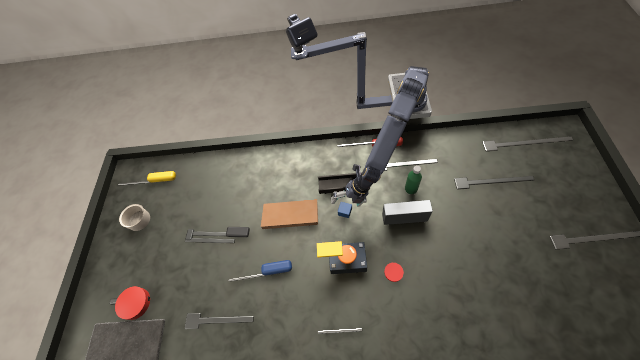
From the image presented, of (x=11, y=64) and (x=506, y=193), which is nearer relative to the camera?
(x=506, y=193)

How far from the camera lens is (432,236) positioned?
1286 mm

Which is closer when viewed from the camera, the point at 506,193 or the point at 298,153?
the point at 506,193

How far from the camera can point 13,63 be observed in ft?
11.76

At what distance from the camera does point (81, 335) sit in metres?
1.24

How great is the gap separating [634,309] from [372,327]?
88.4 cm

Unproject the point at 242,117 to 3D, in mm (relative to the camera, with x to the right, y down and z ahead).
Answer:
(-683, -550, 2841)

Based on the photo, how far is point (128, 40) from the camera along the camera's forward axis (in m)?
3.42

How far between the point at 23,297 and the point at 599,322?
3218 millimetres

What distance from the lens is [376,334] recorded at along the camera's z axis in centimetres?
113.5

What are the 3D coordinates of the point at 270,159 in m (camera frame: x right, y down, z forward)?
(-0.238, -0.098, 1.550)

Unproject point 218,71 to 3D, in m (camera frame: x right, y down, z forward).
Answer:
(-0.998, -1.066, 3.171)

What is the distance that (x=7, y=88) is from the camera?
11.082 feet

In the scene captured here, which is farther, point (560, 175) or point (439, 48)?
point (439, 48)

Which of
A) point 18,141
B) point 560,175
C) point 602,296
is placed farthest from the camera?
point 18,141

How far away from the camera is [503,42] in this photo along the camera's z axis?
2.97 meters

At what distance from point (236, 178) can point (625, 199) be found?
162.4 centimetres

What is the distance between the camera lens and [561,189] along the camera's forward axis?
1327mm

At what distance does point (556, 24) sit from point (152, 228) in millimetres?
3739

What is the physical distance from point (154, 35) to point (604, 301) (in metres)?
4.03

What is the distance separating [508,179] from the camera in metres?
1.36

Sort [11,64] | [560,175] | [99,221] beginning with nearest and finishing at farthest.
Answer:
[560,175], [99,221], [11,64]

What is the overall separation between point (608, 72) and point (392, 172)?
8.361ft
